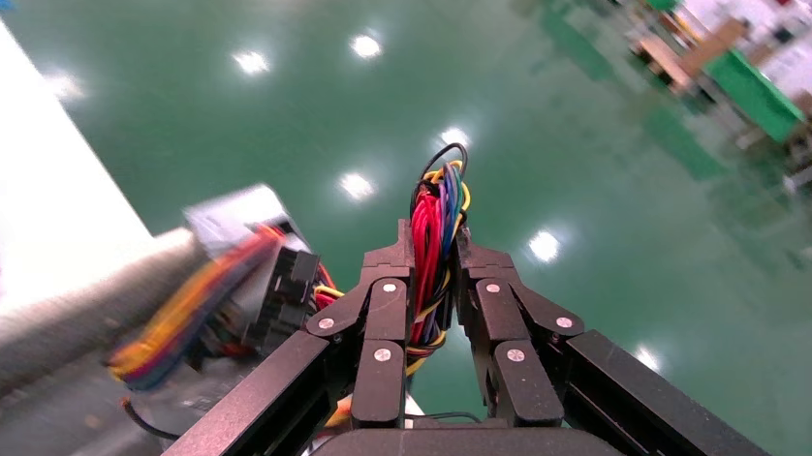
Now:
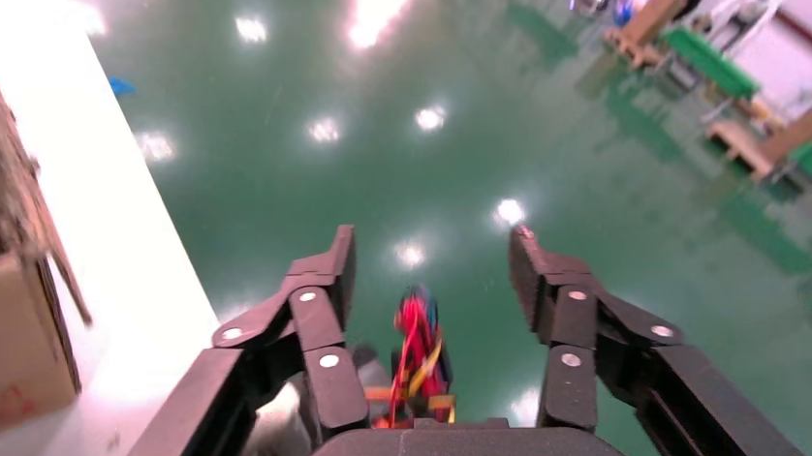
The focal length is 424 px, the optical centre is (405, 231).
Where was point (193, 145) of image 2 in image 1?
[108, 81]
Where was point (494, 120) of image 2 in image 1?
[428, 44]
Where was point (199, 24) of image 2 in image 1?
out of view
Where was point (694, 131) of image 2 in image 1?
[622, 47]
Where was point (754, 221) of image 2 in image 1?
[675, 132]
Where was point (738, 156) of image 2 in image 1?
[662, 71]
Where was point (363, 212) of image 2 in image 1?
[301, 141]
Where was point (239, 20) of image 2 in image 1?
out of view
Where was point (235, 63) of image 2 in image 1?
out of view
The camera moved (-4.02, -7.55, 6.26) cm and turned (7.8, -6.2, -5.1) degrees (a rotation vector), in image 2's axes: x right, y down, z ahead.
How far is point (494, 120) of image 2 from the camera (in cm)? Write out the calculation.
In image 1: (428, 44)
Lens distortion: small
With the camera's turn undone = (428, 44) rotated by (-7.8, 6.2, 5.1) degrees = (486, 112)
Shift in x = 486 - 494 = -8 px, too small to triangulate
Depth ~ 270.6 cm
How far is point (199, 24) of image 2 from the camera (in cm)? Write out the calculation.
In image 1: out of view, so can't triangulate
Depth ~ 193.1 cm
